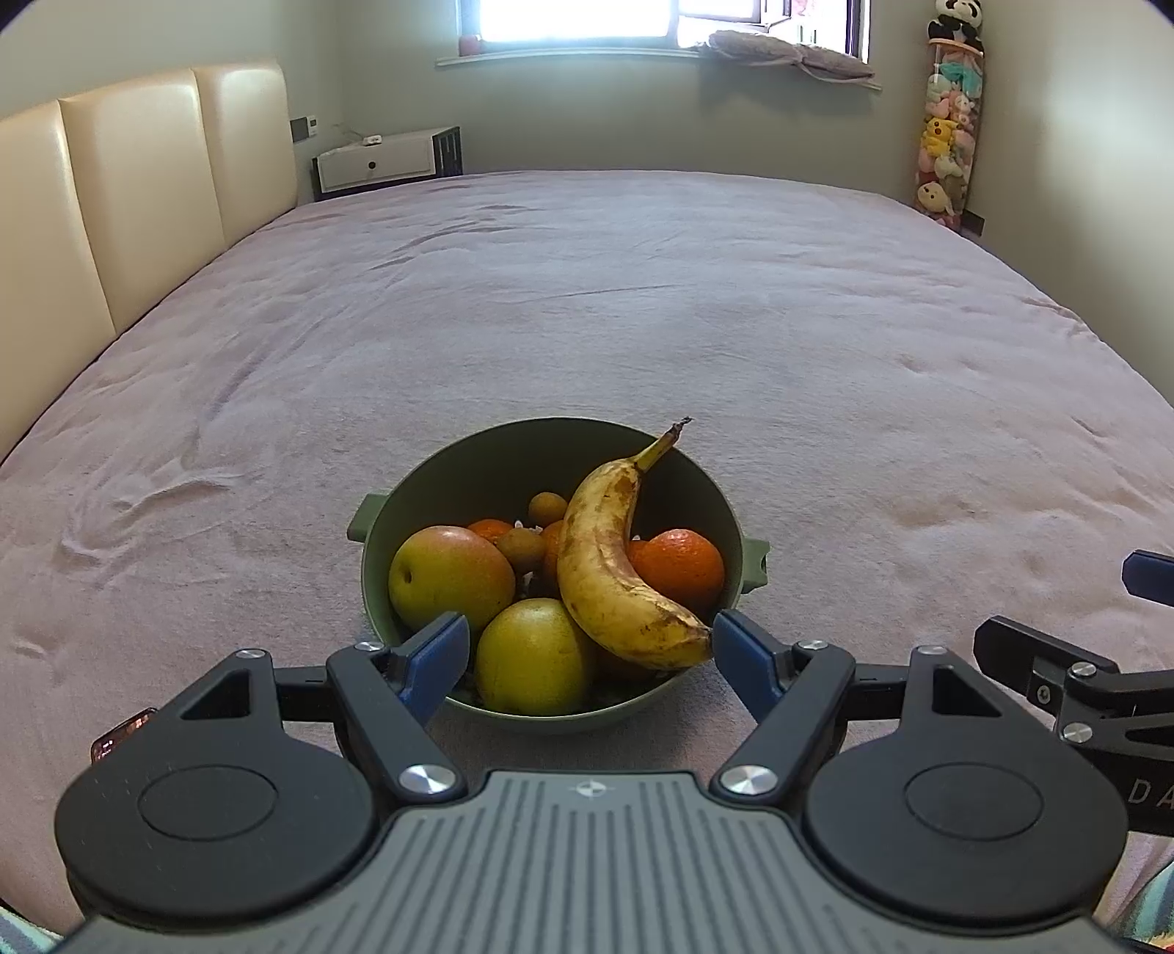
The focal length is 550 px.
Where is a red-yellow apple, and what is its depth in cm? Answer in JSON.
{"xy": [448, 577], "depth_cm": 26.0}
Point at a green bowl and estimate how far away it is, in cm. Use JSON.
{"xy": [441, 478], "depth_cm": 32.4}
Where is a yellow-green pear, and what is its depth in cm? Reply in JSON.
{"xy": [533, 654], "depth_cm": 24.9}
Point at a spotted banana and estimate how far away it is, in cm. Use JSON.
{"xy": [606, 566], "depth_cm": 26.2}
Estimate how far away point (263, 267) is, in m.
0.909
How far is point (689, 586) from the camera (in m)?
0.262
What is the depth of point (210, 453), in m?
0.449
